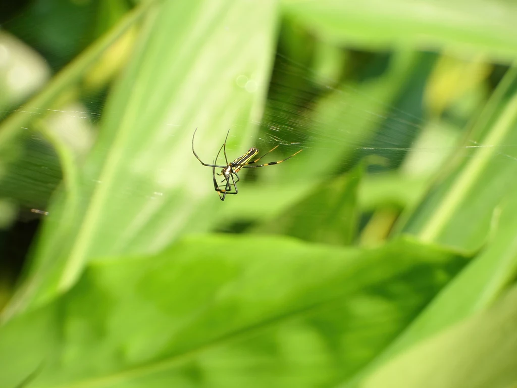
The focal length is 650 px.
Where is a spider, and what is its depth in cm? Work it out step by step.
Location: (235, 166)
Edge pixels: (212, 172), (303, 150)
Size in pixels = sqrt((303 - 212)^2 + (172 - 150)^2) = 94 px
Physical size ≈ 4.7 cm
Distance = focal length * physical size / size in pixels = 650 * 4.7 / 94 = 32.5 cm
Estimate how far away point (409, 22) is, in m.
0.39
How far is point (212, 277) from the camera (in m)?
0.28
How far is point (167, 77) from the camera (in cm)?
35.1
